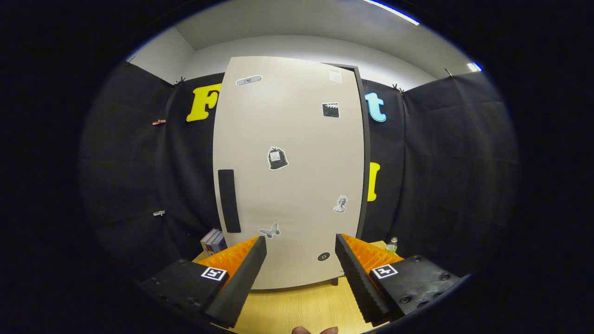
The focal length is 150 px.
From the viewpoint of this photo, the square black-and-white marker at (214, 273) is 6.0 centimetres away.
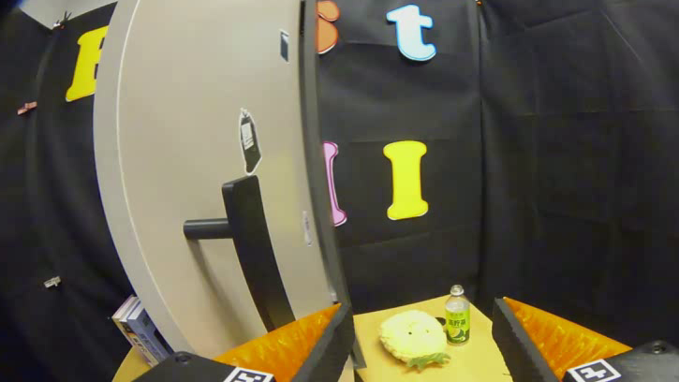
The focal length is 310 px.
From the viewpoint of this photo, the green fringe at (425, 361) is 56.5 centimetres away.
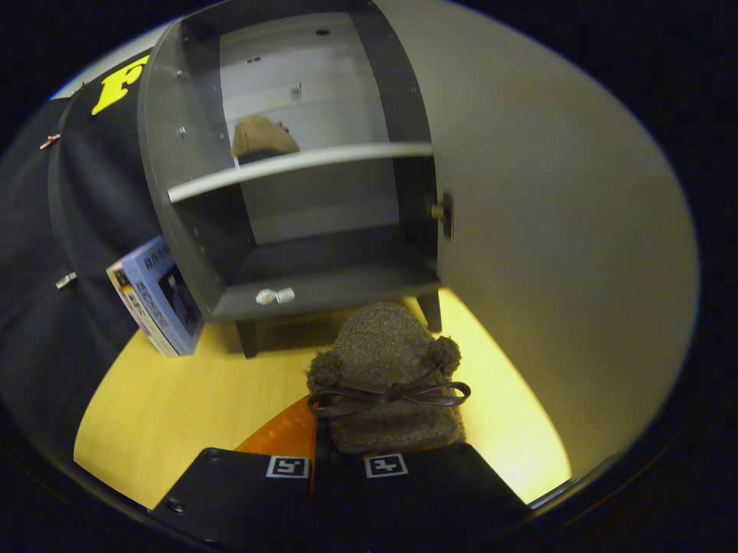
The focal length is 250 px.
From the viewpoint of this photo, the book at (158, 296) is 30.7 centimetres away.
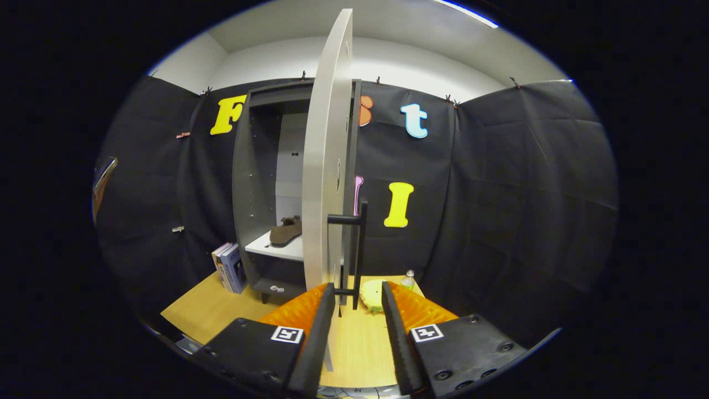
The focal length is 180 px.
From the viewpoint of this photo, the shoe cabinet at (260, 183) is 59.5 centimetres away.
